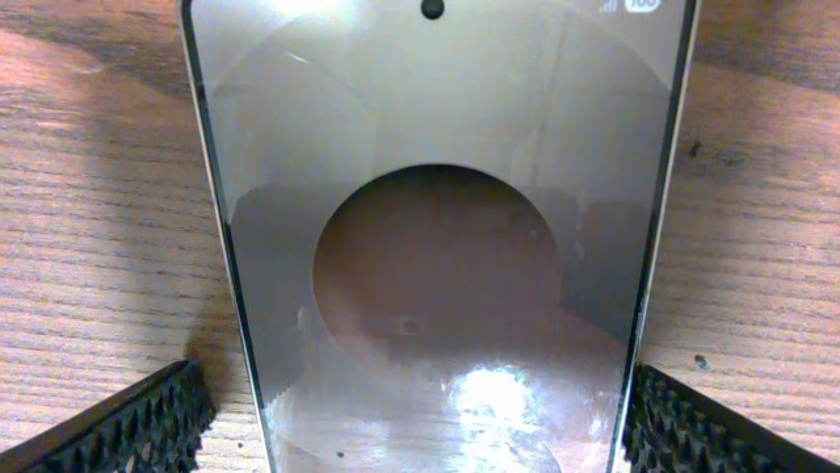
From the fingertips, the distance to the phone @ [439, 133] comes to 5.6 cm.
